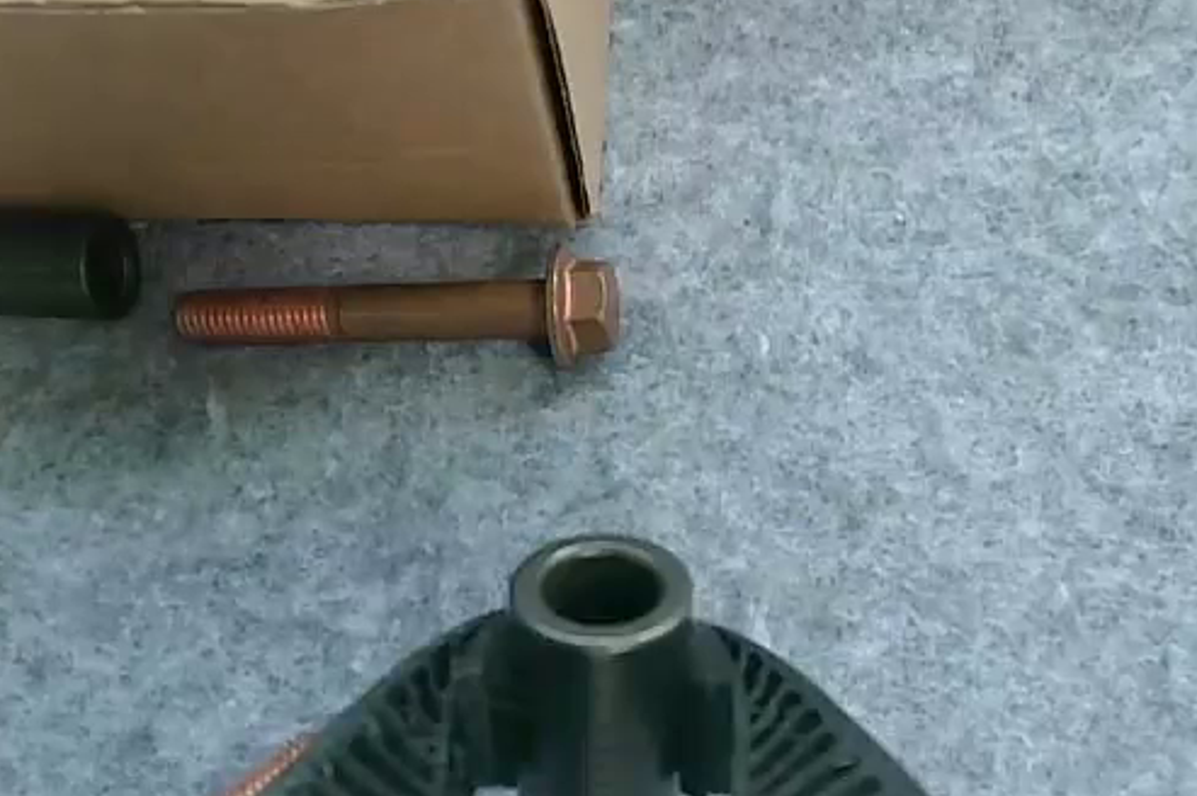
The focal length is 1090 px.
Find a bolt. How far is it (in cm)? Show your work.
Pixel: (399, 311)
Edge pixels: (252, 288), (618, 311)
Size in the image = √((618 − 252)² + (311 − 288)²) = 367 px
Actual size ≈ 6.2 cm
Distance from the camera = focal length × actual size / size in the image = 1090 × 6.2 / 367 = 18.4 cm
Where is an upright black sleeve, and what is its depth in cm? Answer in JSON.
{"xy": [586, 792], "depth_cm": 11.5}
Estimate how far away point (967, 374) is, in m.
0.187
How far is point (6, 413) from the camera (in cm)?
19.7
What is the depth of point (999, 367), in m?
0.187
